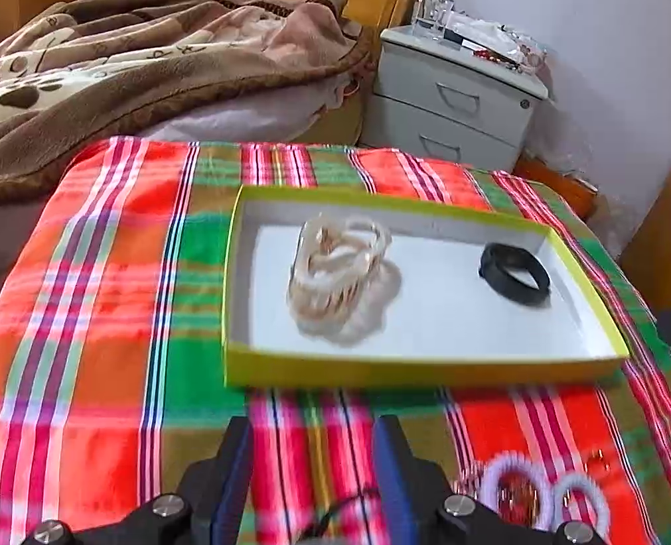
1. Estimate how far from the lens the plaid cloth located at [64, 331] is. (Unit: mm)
approximately 201 mm
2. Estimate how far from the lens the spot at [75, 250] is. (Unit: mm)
approximately 247 mm
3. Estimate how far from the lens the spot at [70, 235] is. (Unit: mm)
approximately 255 mm
